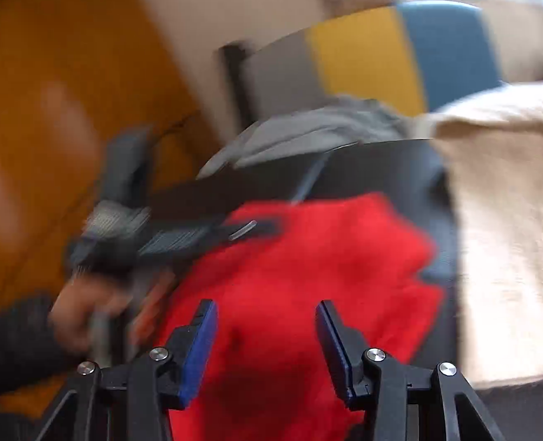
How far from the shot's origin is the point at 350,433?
0.093m

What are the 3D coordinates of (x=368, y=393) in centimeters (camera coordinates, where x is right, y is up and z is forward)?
(3.1, -5.3, 6.2)

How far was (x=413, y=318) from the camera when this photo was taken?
128 mm

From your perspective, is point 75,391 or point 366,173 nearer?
point 75,391

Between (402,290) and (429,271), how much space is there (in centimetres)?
2.9

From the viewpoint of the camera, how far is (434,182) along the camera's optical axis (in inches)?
8.10

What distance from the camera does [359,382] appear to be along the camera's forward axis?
67mm

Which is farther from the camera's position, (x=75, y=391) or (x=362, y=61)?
(x=362, y=61)

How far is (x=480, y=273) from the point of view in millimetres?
132

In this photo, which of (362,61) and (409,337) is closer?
(409,337)

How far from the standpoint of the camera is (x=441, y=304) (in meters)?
0.130

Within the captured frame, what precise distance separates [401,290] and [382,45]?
2.758 feet

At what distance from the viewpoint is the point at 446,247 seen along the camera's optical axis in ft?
0.515

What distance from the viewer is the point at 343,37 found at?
0.653 m

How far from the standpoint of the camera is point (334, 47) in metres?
0.678

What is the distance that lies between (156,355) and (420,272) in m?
0.163

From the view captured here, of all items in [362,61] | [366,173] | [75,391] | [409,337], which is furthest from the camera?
[362,61]

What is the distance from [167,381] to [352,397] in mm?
60

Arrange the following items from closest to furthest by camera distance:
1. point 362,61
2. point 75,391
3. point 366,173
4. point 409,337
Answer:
point 75,391 → point 409,337 → point 366,173 → point 362,61

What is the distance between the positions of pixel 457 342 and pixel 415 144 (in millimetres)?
223

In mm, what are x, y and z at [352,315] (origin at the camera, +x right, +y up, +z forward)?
(49, -57, 141)

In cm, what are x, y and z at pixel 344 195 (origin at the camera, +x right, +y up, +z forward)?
(6.6, 2.3, 22.4)

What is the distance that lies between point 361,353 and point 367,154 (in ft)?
0.763
